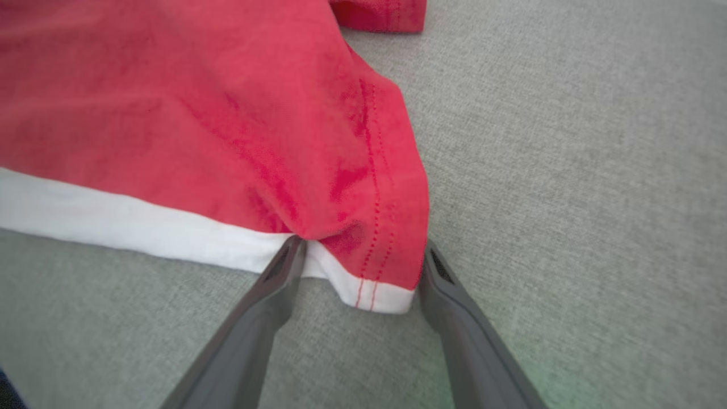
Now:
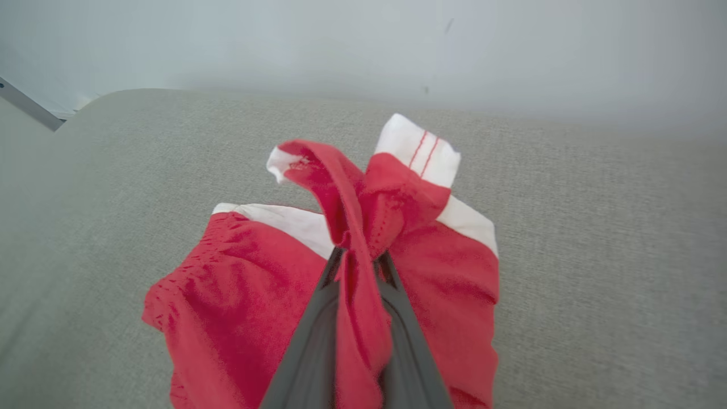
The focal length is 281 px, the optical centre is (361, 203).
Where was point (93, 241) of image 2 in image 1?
out of view
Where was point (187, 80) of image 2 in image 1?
out of view
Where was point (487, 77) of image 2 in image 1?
out of view
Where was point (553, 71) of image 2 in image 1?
out of view
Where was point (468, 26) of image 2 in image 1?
out of view
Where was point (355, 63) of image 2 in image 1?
out of view
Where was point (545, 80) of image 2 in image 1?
out of view
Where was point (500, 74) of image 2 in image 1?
out of view
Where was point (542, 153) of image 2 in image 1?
out of view
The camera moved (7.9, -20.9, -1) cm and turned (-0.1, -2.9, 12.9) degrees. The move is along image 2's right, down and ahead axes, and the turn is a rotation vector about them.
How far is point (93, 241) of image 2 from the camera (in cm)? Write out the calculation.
In image 1: out of view, so can't triangulate
Depth by eye ≈ 24.1 cm
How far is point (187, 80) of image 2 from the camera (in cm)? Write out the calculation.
In image 1: out of view, so can't triangulate
Depth by eye ≈ 59.7 cm
